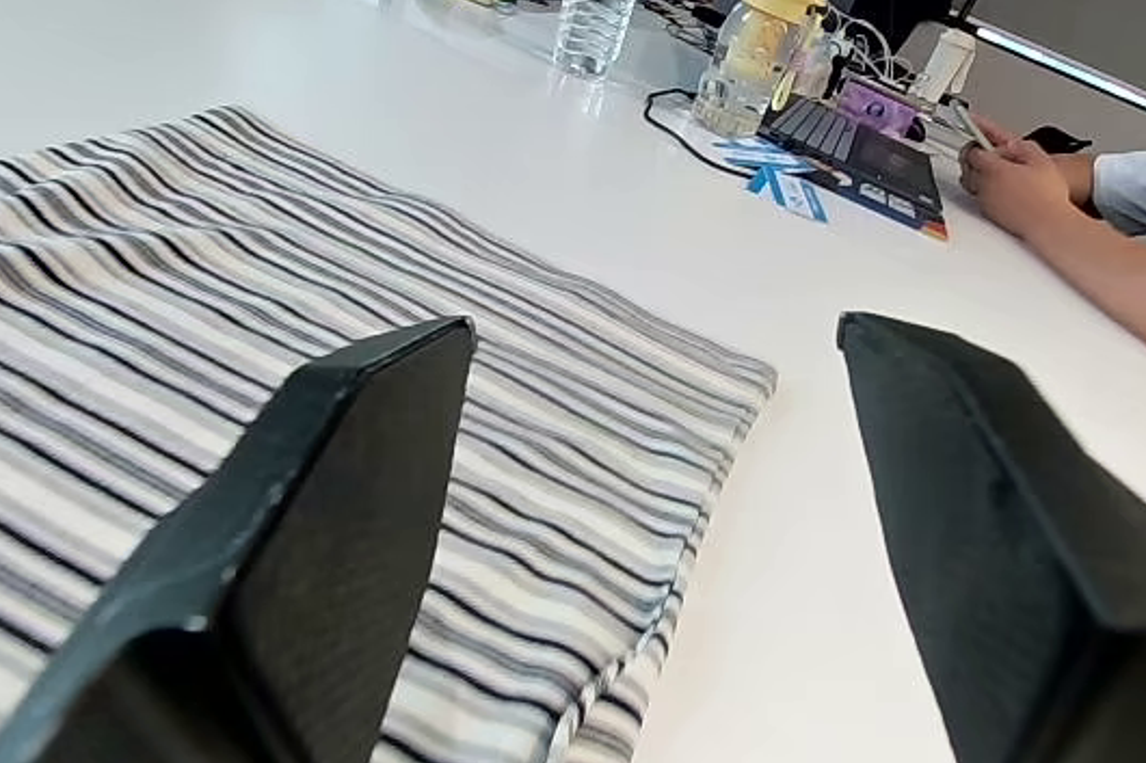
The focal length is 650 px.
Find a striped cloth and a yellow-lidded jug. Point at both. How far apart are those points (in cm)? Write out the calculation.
Striped cloth: at (215, 308), depth: about 24.4 cm
Yellow-lidded jug: at (760, 44), depth: about 67.5 cm
Difference across the image: about 37.2 cm
Depth difference = 67.5 - 24.4 = 43.1 cm
Total distance = sqrt(difference across the image^2 + depth difference^2) = sqrt(37.2^2 + 43.1^2) = 56.9 cm
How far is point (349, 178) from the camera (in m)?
0.35
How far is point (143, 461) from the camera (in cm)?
18.7
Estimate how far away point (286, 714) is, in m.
0.06
